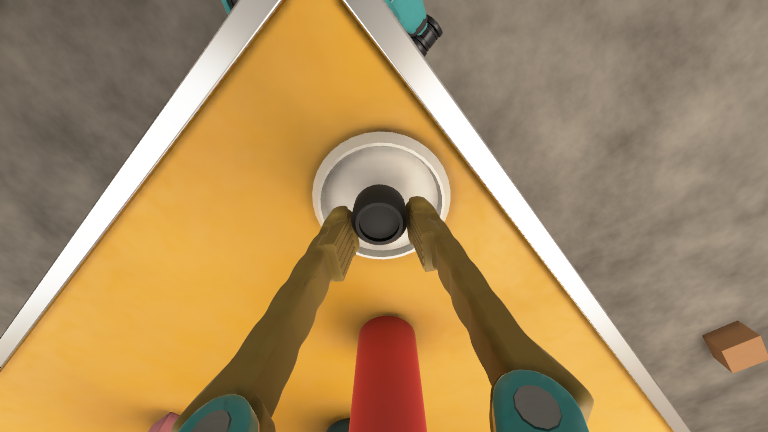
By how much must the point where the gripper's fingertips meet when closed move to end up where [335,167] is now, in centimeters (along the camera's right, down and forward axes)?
(-3.4, -4.1, 2.0)

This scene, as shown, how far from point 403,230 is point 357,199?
34 millimetres

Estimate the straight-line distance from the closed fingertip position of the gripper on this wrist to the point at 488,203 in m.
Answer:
0.099

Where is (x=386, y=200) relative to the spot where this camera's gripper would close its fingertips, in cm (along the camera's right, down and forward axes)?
(0.3, -1.5, -2.3)

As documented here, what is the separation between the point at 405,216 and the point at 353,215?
0.031 meters

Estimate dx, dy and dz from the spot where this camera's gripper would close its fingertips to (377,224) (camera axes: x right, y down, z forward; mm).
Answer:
(-2, -1, -14)

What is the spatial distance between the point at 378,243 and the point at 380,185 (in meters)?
0.036

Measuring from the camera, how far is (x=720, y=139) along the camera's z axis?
93.0 cm

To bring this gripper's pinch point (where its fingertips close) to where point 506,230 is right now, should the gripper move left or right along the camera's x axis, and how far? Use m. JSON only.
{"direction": "right", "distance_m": 0.107}

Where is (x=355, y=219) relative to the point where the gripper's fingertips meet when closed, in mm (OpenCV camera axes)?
(-15, -4, -19)

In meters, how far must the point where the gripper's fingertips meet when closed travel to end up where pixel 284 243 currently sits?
0.108

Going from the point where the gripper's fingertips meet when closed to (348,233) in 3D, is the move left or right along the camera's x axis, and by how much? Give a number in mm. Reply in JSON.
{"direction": "left", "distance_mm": 20}

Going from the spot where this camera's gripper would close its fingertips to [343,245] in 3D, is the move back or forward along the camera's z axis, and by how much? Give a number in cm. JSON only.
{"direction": "back", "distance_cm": 2.5}

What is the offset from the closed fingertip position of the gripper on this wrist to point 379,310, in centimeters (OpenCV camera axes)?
(-0.3, 9.0, 9.7)

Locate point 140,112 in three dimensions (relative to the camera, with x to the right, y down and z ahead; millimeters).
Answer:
(-807, -343, 895)

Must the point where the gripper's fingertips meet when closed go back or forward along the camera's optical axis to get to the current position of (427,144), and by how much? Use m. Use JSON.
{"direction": "forward", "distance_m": 0.023}

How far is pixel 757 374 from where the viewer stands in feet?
4.898

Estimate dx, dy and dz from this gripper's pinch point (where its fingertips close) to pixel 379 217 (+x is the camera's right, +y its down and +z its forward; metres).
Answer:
(-0.001, -0.005, -0.016)

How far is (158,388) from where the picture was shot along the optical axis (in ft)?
1.087

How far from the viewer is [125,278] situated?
0.256 meters
